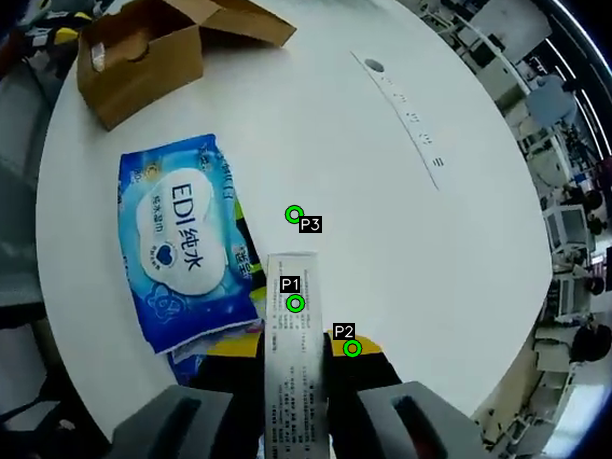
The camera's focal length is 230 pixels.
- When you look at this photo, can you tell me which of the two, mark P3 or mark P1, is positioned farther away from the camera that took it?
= mark P3
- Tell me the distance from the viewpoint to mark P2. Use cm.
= 8.6
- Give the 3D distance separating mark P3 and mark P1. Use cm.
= 14.7
